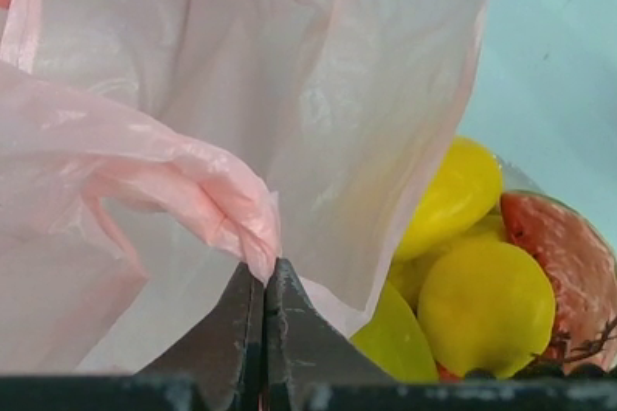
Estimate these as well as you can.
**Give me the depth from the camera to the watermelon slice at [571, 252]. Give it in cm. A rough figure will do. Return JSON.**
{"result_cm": 37}

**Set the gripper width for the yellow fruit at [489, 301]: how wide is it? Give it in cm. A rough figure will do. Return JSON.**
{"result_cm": 7}

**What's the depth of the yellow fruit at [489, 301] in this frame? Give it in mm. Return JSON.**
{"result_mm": 313}

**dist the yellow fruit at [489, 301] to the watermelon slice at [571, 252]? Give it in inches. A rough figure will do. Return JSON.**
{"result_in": 4}

